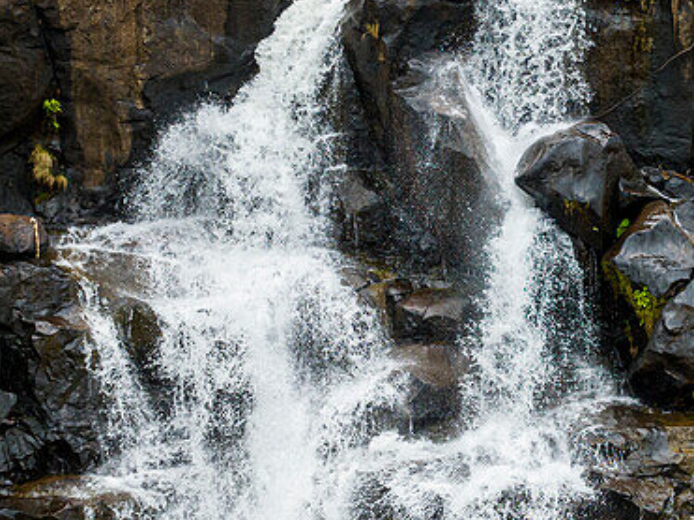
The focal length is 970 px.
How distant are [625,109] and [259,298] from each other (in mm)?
7038

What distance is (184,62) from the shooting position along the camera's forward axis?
661 inches

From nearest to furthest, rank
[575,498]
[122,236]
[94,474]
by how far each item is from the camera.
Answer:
1. [575,498]
2. [94,474]
3. [122,236]

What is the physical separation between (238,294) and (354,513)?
3.96m

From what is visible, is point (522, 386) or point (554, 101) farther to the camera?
point (554, 101)

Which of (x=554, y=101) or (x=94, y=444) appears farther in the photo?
(x=554, y=101)

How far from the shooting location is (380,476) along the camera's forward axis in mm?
11695

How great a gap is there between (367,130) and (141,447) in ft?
20.0

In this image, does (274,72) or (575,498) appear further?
(274,72)

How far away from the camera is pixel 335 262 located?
14841mm

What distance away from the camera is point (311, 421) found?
1282 centimetres

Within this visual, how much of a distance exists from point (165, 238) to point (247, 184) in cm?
151

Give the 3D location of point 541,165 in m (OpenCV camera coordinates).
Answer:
(2.88, -1.41, 14.23)

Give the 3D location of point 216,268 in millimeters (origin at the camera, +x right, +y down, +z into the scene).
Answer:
(-1746, 136, 14897)

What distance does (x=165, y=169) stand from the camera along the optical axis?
16.5m

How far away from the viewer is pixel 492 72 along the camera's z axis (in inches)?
641

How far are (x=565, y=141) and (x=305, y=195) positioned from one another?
13.8 ft

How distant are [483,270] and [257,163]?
4140 millimetres

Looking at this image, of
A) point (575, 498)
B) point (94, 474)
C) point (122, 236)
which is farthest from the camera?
point (122, 236)

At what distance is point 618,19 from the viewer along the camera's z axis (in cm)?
1610

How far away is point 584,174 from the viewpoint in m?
13.9

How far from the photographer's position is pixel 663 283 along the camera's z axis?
12476 mm

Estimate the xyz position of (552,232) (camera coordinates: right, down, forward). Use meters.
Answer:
(3.03, -0.41, 14.10)
